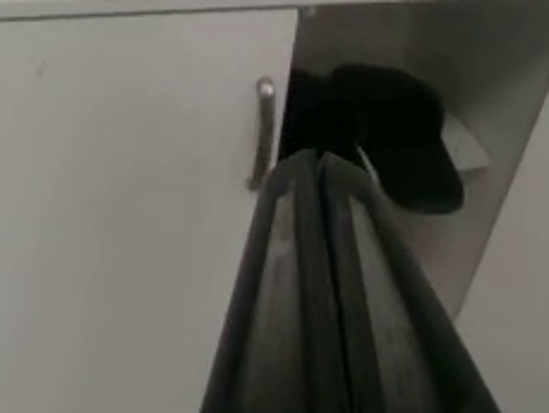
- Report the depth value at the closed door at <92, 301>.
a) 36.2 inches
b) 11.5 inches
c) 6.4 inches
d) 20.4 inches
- d) 20.4 inches
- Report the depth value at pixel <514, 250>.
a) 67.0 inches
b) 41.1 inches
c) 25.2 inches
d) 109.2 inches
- c) 25.2 inches
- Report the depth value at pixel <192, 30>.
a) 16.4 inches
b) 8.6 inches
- a) 16.4 inches
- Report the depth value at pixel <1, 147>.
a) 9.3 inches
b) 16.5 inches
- b) 16.5 inches
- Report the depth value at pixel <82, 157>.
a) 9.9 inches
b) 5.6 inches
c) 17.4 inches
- c) 17.4 inches
